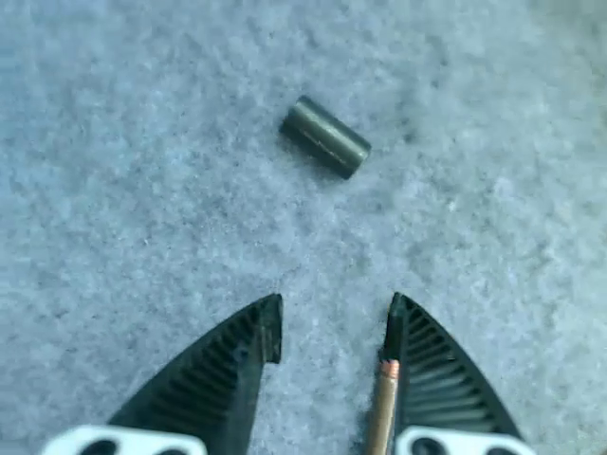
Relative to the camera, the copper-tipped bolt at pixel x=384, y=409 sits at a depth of 17.5 centimeters.
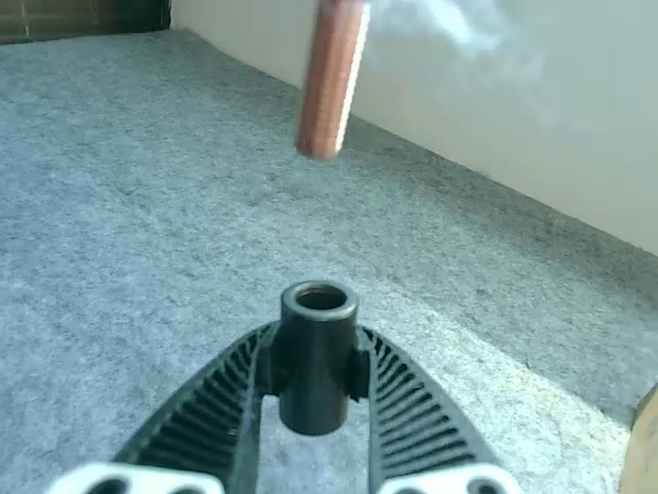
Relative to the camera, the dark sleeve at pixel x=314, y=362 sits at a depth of 10.5 centimeters.
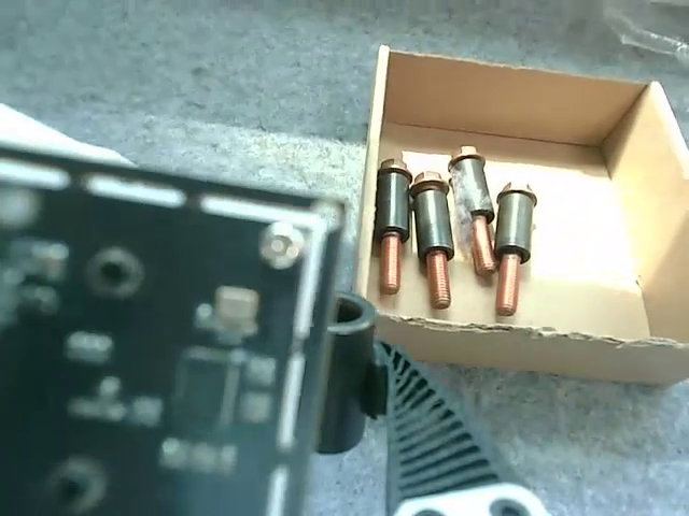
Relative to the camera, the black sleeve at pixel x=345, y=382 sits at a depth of 10.8 centimeters.
